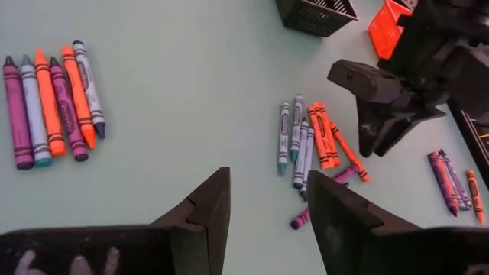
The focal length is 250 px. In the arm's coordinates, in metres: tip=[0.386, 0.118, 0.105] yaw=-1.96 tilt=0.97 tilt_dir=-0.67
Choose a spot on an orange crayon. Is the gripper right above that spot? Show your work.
Orange crayon: pixel (66, 50)
Going straight down, the gripper lands at: (209, 229)
Offset right in the image ≈ -0.138 m
Offset up in the image ≈ 0.127 m
Image right, in the arm's axes = (cos(yaw), sin(yaw)) = (cos(-1.96), sin(-1.96)) = (-0.379, -0.925)
Image up, in the arm's axes = (-sin(yaw), cos(yaw)) = (0.925, -0.379)
Move = offset right × image right + offset up × image up = -0.138 × (-0.379, -0.925) + 0.127 × (0.925, -0.379) = (0.170, 0.080) m
Goal = tip + move = (0.386, 0.118) + (0.170, 0.080) = (0.556, 0.198) m
Distance to move = √(0.170² + 0.080²) = 0.188 m
Lined up (within 0.02 m)? 0.188 ≥ 0.02, so no
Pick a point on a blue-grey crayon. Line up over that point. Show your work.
Blue-grey crayon: pixel (43, 160)
Going straight down, the gripper lands at: (209, 229)
Offset right in the image ≈ -0.120 m
Offset up in the image ≈ 0.033 m
Image right, in the arm's axes = (cos(yaw), sin(yaw)) = (cos(-1.96), sin(-1.96)) = (-0.379, -0.925)
Image up, in the arm's axes = (-sin(yaw), cos(yaw)) = (0.925, -0.379)
Move = offset right × image right + offset up × image up = -0.120 × (-0.379, -0.925) + 0.033 × (0.925, -0.379) = (0.076, 0.098) m
Goal = tip + move = (0.386, 0.118) + (0.076, 0.098) = (0.462, 0.216) m
Distance to move = √(0.076² + 0.098²) = 0.124 m
Already lined up (within 0.02 m)? 0.124 ≥ 0.02, so no
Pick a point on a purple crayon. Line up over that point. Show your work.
Purple crayon: pixel (19, 126)
Going straight down, the gripper lands at: (209, 229)
Offset right in the image ≈ -0.142 m
Offset up in the image ≈ 0.054 m
Image right, in the arm's axes = (cos(yaw), sin(yaw)) = (cos(-1.96), sin(-1.96)) = (-0.379, -0.925)
Image up, in the arm's axes = (-sin(yaw), cos(yaw)) = (0.925, -0.379)
Move = offset right × image right + offset up × image up = -0.142 × (-0.379, -0.925) + 0.054 × (0.925, -0.379) = (0.104, 0.111) m
Goal = tip + move = (0.386, 0.118) + (0.104, 0.111) = (0.490, 0.229) m
Distance to move = √(0.104² + 0.111²) = 0.152 m
Already lined up (within 0.02 m)? 0.152 ≥ 0.02, so no
